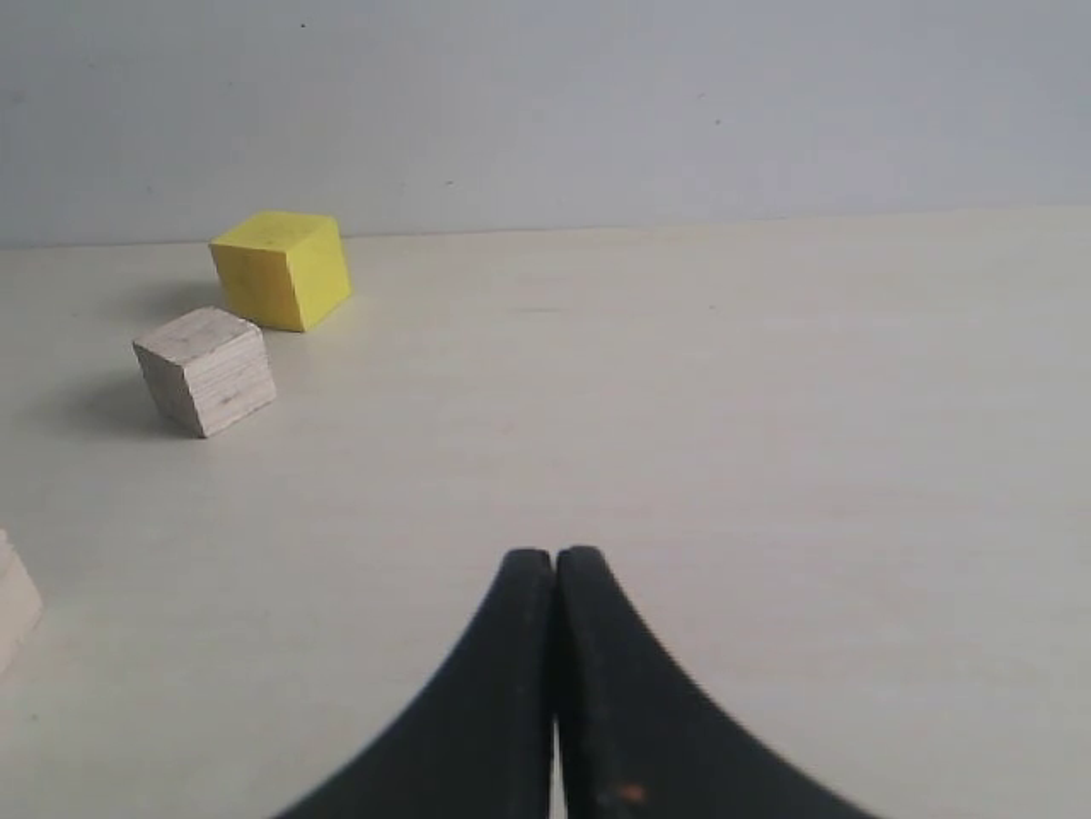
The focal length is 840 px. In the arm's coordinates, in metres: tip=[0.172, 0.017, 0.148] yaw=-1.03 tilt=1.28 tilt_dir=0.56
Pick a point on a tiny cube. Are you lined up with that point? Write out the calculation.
Tiny cube: pixel (202, 362)
Spot straight below the gripper: below the image
Error right in the image ~ -0.191 m
Error up in the image ~ 0.293 m
Image right, in the arm's axes = (cos(yaw), sin(yaw)) = (cos(-1.03), sin(-1.03)) = (0.515, -0.857)
Image up, in the arm's axes = (-sin(yaw), cos(yaw)) = (0.857, 0.515)
Move = error right * image right + error up * image up = -0.191 * (0.515, -0.857) + 0.293 * (0.857, 0.515) = (0.153, 0.315) m
Goal = tip + move = (0.172, 0.017) + (0.153, 0.315) = (0.325, 0.332) m
Length of the move = sqrt(0.153**2 + 0.315**2) = 0.350 m
Lined up (within 0.02 m)? 0.350 >= 0.02, so no
